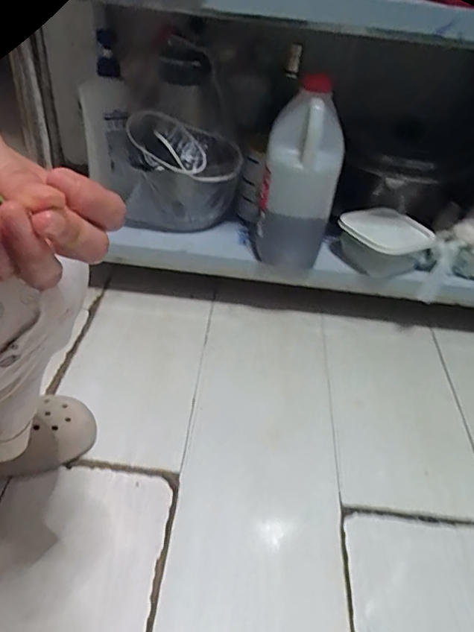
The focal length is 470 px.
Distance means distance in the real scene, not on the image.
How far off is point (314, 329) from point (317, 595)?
1.340 feet

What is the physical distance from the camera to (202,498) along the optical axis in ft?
1.91

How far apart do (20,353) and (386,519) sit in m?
0.46

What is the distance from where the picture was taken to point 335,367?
0.73 meters

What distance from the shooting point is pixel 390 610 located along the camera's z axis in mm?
479

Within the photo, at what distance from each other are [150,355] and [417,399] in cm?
41.2

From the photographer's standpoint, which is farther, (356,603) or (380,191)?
(380,191)

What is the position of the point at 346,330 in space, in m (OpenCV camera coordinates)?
(0.187, 0.025, 0.800)

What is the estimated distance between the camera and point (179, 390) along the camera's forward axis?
0.69 meters

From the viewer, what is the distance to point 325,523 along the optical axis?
54.5 centimetres

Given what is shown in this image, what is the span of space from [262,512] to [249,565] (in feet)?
0.21

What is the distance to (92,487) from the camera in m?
0.56

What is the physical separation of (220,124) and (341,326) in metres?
0.38

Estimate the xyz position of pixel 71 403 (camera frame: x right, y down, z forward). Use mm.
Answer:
(-210, 111, 594)

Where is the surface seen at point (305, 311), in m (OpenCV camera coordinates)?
(0.124, -0.009, 0.838)

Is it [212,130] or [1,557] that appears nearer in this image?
[1,557]

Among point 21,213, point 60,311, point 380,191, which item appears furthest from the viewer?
point 380,191

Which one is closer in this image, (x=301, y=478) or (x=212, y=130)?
(x=301, y=478)

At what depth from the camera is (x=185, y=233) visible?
752 mm

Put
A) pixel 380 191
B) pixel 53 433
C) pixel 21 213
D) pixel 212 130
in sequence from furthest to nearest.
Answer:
pixel 380 191, pixel 212 130, pixel 53 433, pixel 21 213

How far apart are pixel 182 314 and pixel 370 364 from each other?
12.58 inches

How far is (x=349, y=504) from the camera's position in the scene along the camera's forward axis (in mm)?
568

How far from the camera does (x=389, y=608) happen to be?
48.1cm
